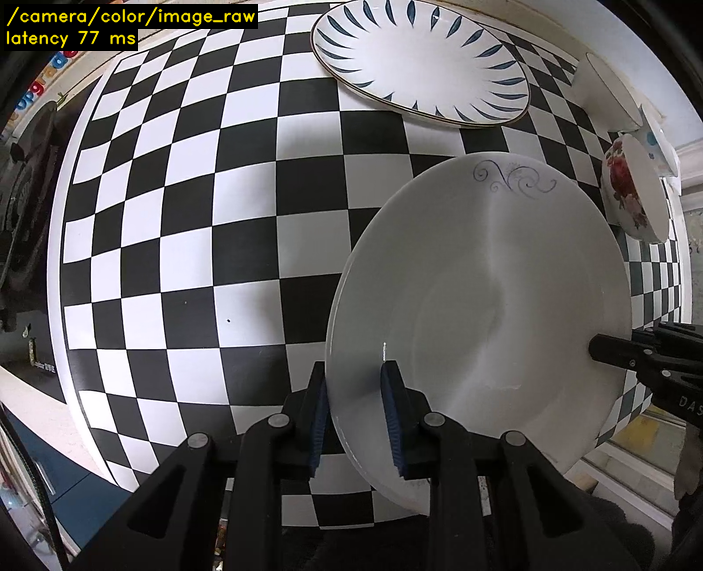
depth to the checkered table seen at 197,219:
17 cm
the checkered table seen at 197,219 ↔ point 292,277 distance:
9 cm
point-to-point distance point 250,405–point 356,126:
22 cm
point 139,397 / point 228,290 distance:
14 cm
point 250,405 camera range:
18 cm
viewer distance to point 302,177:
17 cm
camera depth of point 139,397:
17 cm
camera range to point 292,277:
17 cm
